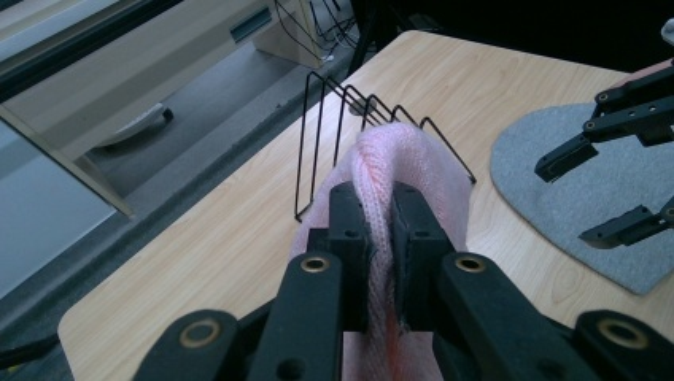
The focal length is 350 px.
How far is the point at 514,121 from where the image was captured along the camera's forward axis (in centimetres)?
49.7

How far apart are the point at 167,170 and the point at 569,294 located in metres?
1.584

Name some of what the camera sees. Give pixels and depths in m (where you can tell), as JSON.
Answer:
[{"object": "pink beanie", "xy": [398, 170]}, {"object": "grey beanie", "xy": [593, 186], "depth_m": 0.404}]

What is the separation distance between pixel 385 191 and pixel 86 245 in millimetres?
1597

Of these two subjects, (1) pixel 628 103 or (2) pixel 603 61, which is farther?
(2) pixel 603 61

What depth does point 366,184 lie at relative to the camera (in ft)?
0.332

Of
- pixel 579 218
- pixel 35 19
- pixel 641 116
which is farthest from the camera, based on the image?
pixel 35 19

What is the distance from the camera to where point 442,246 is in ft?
0.248

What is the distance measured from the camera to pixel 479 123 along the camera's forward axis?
51.3cm

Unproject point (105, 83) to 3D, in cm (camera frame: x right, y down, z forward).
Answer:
(-79.9, -37.0, 118.3)

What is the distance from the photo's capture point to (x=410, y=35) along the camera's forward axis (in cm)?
71.2

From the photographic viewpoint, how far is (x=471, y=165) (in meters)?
0.466

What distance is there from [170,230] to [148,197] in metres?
1.106

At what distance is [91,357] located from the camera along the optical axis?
0.415 metres

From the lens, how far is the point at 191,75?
138.0cm

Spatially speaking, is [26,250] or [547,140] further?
[26,250]

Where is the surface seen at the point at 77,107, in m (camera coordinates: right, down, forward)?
(-0.878, -0.281, 1.157)

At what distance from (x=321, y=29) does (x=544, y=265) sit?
2023 millimetres
